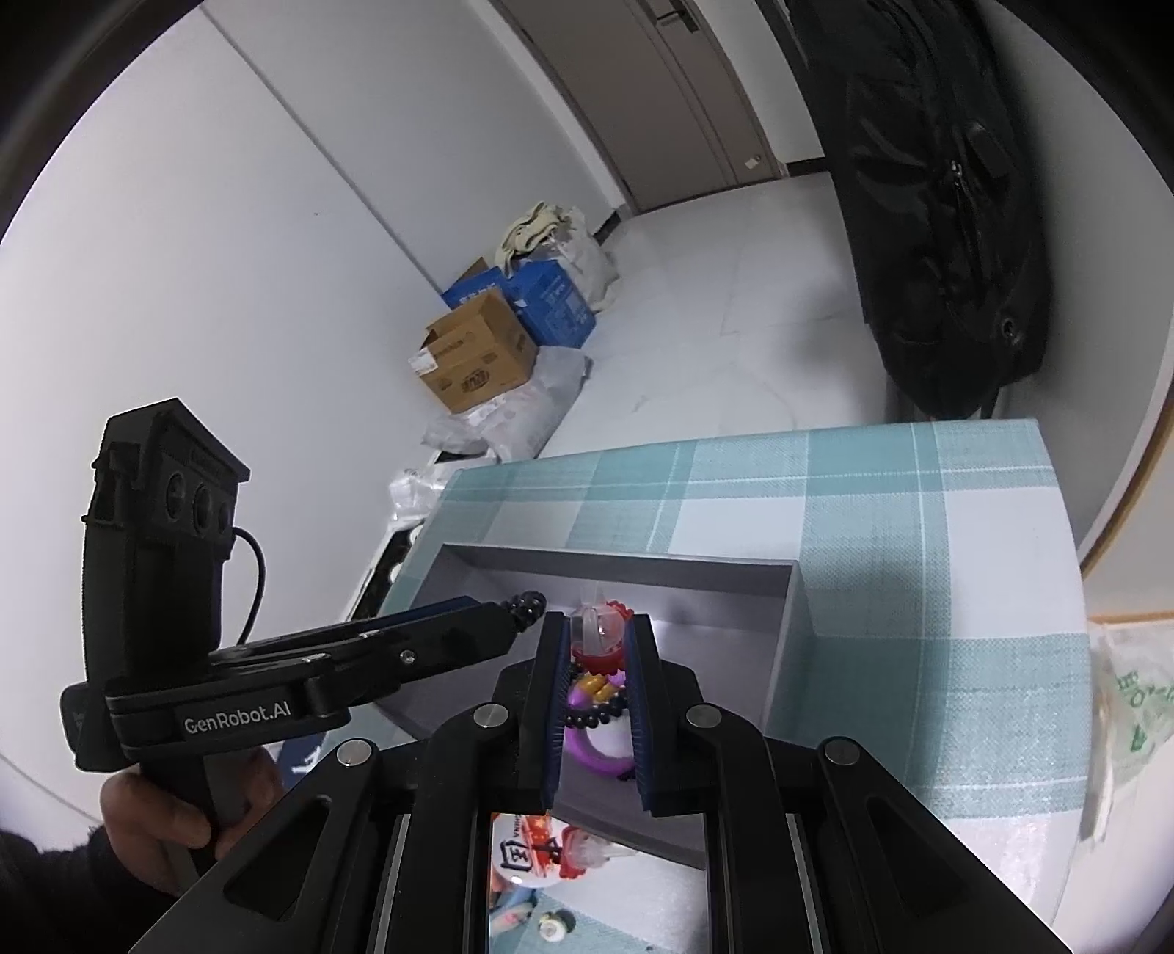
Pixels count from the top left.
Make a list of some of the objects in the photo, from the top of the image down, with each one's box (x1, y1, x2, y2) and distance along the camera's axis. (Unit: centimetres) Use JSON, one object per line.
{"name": "white plastic bag", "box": [531, 208, 619, 312], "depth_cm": 138.3}
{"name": "blue box", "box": [442, 260, 596, 348], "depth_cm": 120.3}
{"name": "brown cardboard box", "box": [410, 288, 537, 413], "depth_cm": 104.5}
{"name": "white plastic bag", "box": [423, 346, 588, 462], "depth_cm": 105.9}
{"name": "white plastic bag", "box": [389, 457, 497, 532], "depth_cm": 106.9}
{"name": "gray storage box", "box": [379, 545, 812, 867], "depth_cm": 18.5}
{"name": "black bead bracelet", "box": [564, 662, 628, 729], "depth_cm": 17.5}
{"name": "purple ring", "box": [564, 685, 635, 777], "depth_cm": 18.4}

